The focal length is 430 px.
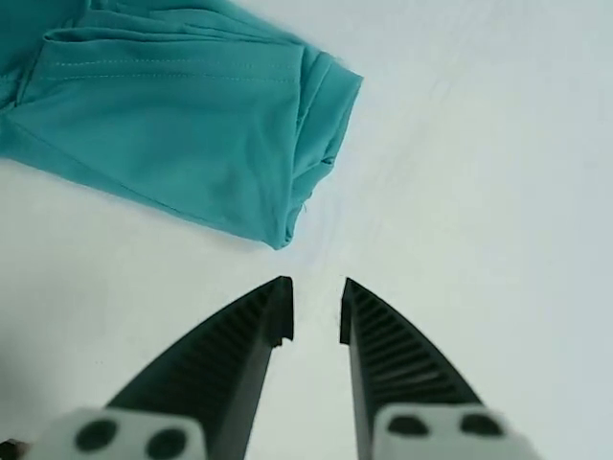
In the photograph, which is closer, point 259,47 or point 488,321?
point 259,47

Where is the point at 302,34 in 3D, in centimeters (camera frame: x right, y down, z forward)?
(-0.7, -10.5, 23.3)

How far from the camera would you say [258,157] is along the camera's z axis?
217 mm

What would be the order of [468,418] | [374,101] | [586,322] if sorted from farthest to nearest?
1. [586,322]
2. [374,101]
3. [468,418]

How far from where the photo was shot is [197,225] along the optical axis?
0.233 meters

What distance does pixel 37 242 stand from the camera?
0.216 meters

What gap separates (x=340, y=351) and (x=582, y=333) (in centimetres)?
17.7

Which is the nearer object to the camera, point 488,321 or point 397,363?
point 397,363

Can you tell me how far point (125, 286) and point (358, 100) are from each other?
16.2 cm

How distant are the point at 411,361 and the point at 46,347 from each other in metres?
0.206

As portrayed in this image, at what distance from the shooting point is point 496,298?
284 millimetres

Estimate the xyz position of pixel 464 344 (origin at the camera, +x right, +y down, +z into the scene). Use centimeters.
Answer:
(9.7, 7.4, 28.2)

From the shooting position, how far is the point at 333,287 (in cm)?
25.6

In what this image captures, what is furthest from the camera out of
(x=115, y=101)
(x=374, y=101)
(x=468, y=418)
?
(x=374, y=101)

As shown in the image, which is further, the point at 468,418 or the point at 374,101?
the point at 374,101

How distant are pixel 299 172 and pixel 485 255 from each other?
0.448 ft

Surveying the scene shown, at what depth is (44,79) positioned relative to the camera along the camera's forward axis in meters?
0.201

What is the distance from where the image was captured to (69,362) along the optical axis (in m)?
0.226

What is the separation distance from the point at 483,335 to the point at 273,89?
8.01 inches

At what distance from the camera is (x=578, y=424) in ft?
1.030

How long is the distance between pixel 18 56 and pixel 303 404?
23.6cm

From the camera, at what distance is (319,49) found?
0.236 metres

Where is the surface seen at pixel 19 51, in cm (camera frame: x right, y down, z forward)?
(-13.8, -8.3, 20.0)
